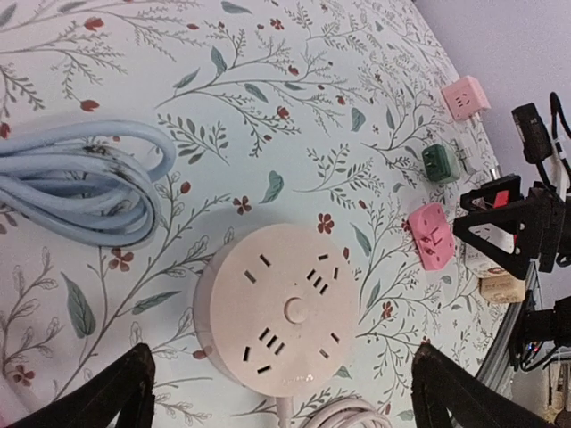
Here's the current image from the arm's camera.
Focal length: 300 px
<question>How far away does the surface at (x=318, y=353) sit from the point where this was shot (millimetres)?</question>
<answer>164mm</answer>
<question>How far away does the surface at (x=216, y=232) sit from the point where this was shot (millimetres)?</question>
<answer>181mm</answer>
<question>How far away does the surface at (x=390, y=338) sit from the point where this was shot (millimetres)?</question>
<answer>236mm</answer>
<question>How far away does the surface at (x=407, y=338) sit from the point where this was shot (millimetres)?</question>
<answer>248mm</answer>
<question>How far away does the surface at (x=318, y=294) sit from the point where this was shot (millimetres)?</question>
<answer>173mm</answer>
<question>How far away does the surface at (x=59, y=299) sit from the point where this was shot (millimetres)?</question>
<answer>123mm</answer>
